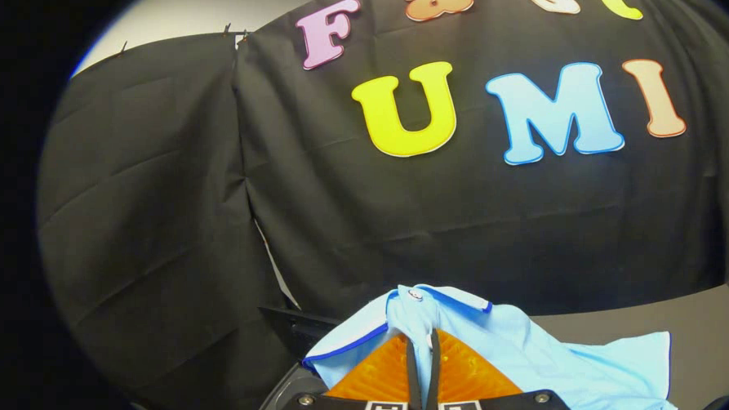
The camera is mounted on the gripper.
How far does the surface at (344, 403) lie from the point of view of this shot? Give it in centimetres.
About 6.4 centimetres.
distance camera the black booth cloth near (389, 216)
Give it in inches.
I'd say 33.0 inches.
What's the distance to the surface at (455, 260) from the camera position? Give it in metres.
I'd say 0.786 metres.
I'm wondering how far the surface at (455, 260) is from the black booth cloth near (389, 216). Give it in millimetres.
About 260 millimetres, straight-line.
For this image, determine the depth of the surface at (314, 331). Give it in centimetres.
The camera is 39.4 centimetres from the surface at (314, 331).
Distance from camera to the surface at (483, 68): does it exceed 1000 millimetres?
No.
